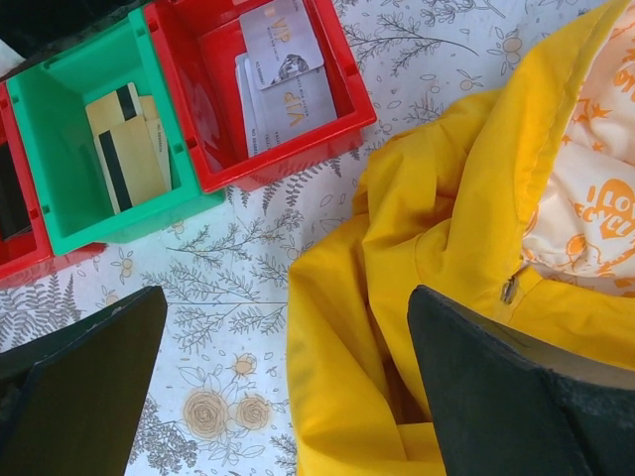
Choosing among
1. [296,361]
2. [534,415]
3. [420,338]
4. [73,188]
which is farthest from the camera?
[73,188]

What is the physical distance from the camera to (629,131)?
0.245 metres

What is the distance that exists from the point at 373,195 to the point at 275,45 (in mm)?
160

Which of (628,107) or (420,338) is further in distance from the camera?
(628,107)

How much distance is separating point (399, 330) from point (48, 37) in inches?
13.44

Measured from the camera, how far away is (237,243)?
0.353 m

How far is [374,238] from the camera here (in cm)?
24.7

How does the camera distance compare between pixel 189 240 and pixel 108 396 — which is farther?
pixel 189 240

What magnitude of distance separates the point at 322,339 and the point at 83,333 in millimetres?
178

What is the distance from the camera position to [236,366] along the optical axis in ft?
1.138

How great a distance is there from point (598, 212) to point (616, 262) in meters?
0.033

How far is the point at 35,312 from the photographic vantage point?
38.1 centimetres

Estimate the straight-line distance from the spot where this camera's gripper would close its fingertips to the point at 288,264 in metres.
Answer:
0.197

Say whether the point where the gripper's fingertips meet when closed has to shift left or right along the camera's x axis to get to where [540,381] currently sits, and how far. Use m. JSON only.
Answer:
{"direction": "right", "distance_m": 0.049}

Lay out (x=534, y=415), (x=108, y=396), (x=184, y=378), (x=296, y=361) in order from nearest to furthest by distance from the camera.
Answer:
1. (x=534, y=415)
2. (x=108, y=396)
3. (x=296, y=361)
4. (x=184, y=378)

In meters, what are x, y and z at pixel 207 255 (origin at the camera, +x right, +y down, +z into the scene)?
(-0.093, 0.015, 0.356)

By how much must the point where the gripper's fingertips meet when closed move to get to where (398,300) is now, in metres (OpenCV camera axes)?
(0.057, 0.016, 0.100)

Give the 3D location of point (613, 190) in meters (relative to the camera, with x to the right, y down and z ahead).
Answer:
(0.158, -0.025, 0.240)

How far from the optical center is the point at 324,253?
0.283 m

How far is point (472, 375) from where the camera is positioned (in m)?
0.099

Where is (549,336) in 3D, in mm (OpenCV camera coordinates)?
(150, 64, 287)

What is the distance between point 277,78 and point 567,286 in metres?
0.247

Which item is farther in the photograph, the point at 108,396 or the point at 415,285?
the point at 415,285

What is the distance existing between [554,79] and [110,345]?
24.4 cm

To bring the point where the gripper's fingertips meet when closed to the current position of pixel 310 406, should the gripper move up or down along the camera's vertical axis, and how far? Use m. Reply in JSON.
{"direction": "down", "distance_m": 0.075}

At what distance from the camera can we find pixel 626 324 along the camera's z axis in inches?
10.39

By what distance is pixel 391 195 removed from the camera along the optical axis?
244 millimetres
